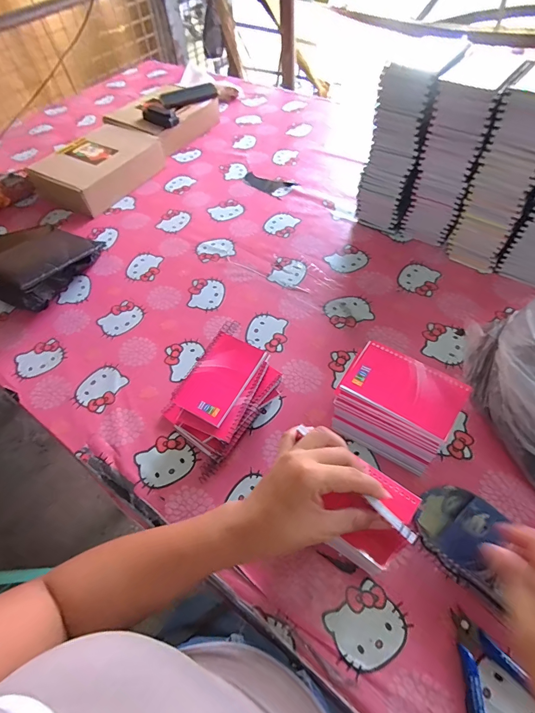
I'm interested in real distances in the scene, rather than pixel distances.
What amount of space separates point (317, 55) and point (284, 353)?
5.268 feet

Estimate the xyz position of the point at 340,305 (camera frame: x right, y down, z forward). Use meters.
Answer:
(0.135, -0.094, 0.678)

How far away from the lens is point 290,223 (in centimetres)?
82.5

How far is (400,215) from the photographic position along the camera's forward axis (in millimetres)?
739

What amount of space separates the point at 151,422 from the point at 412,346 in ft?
1.435

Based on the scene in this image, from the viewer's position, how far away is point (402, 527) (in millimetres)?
292

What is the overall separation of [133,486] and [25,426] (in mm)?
1292

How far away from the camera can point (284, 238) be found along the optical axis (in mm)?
798

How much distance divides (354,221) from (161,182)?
0.502 m

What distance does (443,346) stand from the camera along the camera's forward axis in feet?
2.006

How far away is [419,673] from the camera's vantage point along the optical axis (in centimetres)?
38.1

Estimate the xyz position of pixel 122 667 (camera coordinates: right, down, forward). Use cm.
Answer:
(-7.9, 16.9, 20.0)

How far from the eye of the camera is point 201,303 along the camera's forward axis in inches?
27.68

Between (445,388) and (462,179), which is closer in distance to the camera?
(445,388)

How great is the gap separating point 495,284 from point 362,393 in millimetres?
423

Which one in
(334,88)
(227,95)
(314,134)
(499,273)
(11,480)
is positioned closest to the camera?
(499,273)

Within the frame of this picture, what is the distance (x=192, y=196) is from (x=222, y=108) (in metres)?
0.485

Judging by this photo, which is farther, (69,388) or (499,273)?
(499,273)

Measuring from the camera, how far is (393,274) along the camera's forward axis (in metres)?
0.714

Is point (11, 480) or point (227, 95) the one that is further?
point (11, 480)

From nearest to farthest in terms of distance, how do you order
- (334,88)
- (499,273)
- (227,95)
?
(499,273), (227,95), (334,88)

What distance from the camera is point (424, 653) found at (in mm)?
390

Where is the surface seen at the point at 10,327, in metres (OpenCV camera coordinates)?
(-0.492, -0.056, 0.707)
